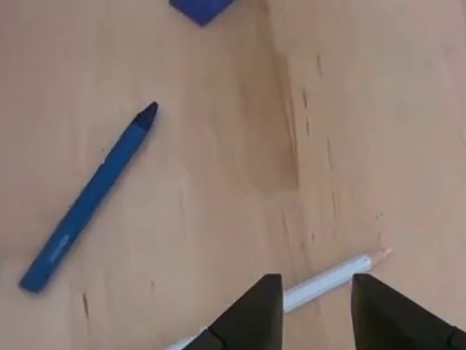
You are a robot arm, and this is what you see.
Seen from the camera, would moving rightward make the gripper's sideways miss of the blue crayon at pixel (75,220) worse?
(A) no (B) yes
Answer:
(B) yes
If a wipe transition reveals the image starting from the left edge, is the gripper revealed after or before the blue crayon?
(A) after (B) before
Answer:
(A) after
